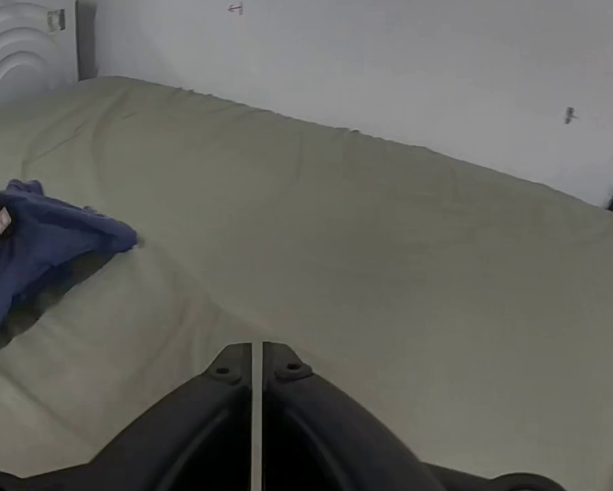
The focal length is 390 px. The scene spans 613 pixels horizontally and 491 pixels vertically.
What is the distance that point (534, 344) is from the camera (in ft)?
1.369

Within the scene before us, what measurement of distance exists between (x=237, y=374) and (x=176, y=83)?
1.281 m

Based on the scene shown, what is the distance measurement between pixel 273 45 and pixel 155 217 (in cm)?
73.2

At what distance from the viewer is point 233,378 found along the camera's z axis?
9.2cm

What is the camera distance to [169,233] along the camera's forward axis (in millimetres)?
483

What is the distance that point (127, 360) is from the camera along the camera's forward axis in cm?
32.3

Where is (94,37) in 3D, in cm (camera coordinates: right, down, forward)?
(-81.0, -78.7, 117.1)

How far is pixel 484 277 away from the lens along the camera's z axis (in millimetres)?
516

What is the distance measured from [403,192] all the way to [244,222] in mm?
317

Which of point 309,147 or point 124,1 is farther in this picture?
point 124,1

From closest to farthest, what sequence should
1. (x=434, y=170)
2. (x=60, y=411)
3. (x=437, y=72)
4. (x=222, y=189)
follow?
(x=60, y=411), (x=222, y=189), (x=434, y=170), (x=437, y=72)

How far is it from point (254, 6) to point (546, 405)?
43.92 inches

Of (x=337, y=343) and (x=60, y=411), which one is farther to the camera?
(x=337, y=343)

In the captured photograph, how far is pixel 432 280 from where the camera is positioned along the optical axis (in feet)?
1.615

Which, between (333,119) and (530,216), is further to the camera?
(333,119)

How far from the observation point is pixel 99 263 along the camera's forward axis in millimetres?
411

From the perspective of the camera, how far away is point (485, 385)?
36.5 cm

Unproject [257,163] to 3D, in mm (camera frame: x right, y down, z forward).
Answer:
(-90, -152, 702)

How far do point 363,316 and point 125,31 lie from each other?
1290 mm

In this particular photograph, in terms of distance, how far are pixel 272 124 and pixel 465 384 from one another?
0.722 m

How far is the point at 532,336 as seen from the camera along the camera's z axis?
0.427 m

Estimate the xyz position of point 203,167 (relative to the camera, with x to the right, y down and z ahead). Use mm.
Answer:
(-180, -136, 649)

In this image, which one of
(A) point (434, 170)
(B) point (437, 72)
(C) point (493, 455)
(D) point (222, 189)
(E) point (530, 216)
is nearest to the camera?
(C) point (493, 455)
